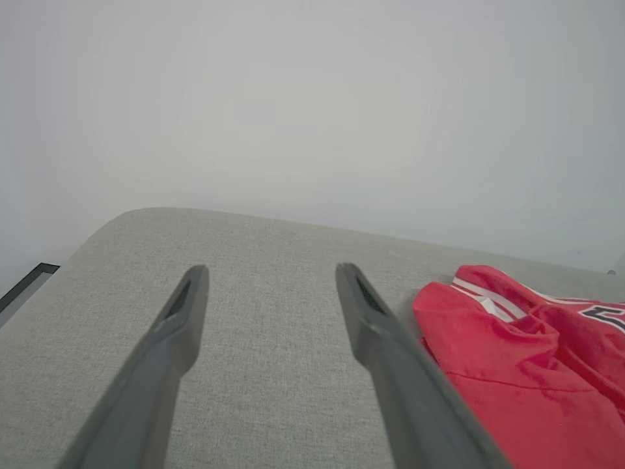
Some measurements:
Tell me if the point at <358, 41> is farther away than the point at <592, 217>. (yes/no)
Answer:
No.
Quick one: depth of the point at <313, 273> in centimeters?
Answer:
About 38.4 cm.
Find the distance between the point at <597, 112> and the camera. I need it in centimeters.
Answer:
About 58.3 cm.
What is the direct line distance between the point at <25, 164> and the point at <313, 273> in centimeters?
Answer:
About 60.9 cm.
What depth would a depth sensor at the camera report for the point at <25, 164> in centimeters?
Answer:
About 54.7 cm.
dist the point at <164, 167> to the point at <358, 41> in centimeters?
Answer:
About 39.4 cm.
